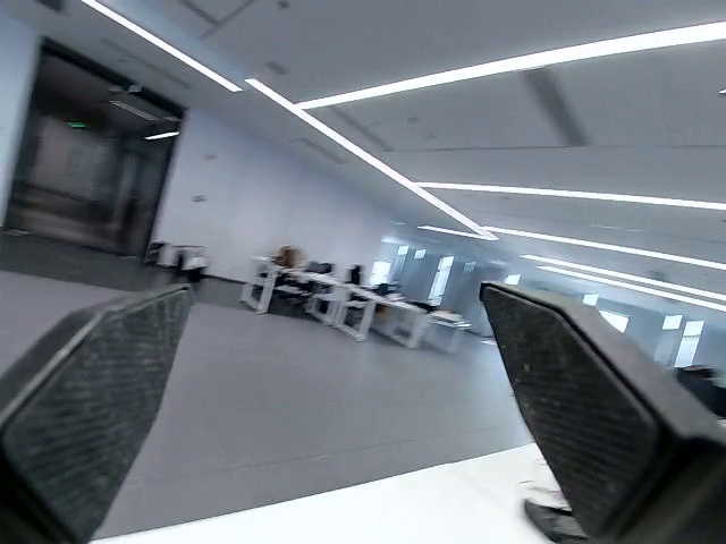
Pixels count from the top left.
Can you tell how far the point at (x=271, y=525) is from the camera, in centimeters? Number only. 42.6
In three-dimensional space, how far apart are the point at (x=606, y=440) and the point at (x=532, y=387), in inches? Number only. 0.7
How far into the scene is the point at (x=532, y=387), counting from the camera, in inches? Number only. 3.2
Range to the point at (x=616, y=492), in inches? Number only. 2.6
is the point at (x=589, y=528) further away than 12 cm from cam nope
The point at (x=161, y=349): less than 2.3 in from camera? nope
